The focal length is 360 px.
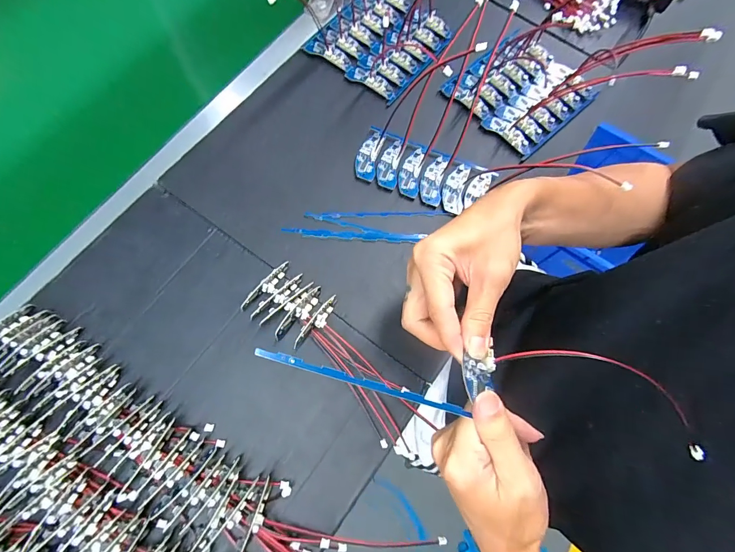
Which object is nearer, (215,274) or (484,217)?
(484,217)

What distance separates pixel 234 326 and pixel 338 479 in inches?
6.81

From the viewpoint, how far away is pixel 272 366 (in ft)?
1.128

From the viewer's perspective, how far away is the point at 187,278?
1.216 feet

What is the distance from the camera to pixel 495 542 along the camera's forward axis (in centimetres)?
22.9

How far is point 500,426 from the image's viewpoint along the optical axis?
0.217 meters

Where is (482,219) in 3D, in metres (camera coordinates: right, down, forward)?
(0.082, -0.040, 0.260)

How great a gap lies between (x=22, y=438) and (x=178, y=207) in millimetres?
248

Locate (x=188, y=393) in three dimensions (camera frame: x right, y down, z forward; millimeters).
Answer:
(-168, 110, 333)

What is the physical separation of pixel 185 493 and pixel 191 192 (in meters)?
0.295

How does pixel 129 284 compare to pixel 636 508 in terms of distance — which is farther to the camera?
pixel 129 284

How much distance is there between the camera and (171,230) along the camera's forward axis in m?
0.382

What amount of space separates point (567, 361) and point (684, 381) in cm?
10.2

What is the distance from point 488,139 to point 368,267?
8.93 inches

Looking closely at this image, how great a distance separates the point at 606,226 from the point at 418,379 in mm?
222

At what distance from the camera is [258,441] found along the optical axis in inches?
12.86

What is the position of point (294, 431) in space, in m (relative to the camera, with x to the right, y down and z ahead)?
(-0.069, 0.145, 0.331)

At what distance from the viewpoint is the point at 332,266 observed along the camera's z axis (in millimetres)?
377

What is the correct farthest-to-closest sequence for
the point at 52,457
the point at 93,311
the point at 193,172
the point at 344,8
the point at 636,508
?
the point at 344,8
the point at 193,172
the point at 93,311
the point at 52,457
the point at 636,508

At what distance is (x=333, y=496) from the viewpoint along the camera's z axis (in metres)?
0.313

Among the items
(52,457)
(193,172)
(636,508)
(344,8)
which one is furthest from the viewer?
(344,8)

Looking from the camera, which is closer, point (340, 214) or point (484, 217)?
point (484, 217)

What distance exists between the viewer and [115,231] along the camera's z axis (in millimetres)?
379
